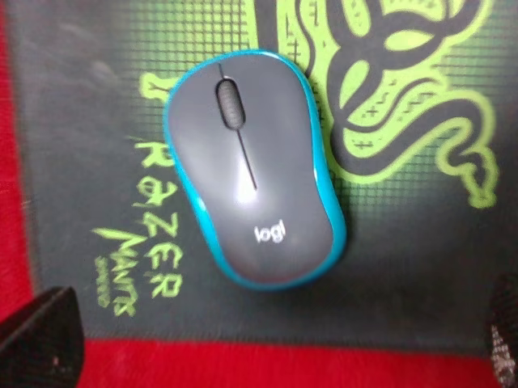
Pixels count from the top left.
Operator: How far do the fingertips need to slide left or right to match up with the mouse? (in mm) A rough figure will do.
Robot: 10 mm left
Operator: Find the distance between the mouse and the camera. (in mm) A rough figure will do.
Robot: 172 mm
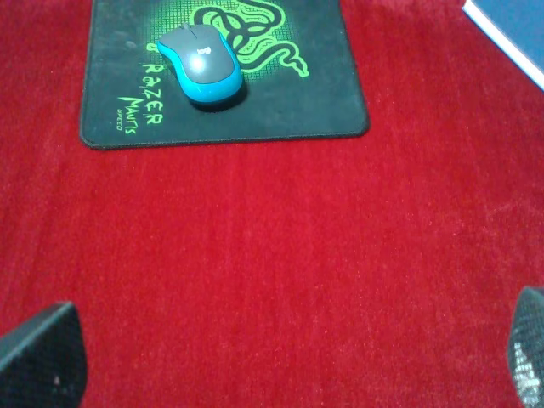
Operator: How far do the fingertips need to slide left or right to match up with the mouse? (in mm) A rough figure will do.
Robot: 63 mm left
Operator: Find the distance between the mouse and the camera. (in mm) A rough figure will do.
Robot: 431 mm
